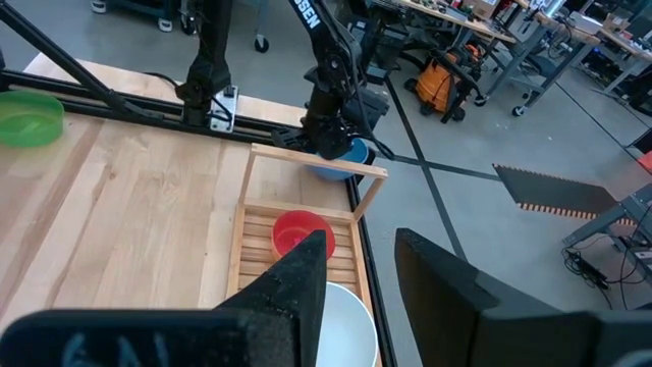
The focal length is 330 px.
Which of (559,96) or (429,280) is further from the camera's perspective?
(559,96)

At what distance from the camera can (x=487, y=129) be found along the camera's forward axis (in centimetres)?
315.5

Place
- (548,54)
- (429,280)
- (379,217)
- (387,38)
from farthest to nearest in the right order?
(548,54) → (387,38) → (379,217) → (429,280)

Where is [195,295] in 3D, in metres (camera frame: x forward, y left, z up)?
(0.519, 0.210, -0.174)

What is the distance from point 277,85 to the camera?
253.0 cm

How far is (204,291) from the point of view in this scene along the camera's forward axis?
52.8 cm

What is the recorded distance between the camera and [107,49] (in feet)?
7.200

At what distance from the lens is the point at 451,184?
2402 mm

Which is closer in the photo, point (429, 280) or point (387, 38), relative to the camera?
point (429, 280)

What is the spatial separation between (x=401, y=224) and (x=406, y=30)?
1765 mm

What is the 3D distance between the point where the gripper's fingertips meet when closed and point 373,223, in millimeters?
1818

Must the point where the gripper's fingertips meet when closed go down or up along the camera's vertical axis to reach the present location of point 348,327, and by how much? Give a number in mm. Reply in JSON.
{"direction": "down", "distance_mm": 190}

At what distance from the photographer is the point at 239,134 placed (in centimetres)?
76.8

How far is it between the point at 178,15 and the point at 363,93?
9.036ft

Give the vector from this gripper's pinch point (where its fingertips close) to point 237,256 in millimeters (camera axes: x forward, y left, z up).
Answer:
(460, 166, -105)

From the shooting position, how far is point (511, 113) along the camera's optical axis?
3611 millimetres

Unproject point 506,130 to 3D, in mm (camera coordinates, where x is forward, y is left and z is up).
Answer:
(3271, -1792, 543)

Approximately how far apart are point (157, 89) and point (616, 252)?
3057 millimetres

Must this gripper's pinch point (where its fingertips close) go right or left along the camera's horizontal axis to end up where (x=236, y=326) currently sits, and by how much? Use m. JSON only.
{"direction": "left", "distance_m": 0.020}

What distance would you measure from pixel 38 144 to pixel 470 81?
103.06 inches

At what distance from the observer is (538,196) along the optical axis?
266.0cm

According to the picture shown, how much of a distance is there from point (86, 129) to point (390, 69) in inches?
107.65

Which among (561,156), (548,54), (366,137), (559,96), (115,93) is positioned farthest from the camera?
(559,96)

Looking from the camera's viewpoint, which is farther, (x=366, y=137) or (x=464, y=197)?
(x=464, y=197)

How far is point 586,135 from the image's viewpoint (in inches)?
154.71

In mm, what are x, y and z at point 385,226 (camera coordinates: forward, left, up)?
(1913, -336, -241)

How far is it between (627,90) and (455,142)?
15.279ft
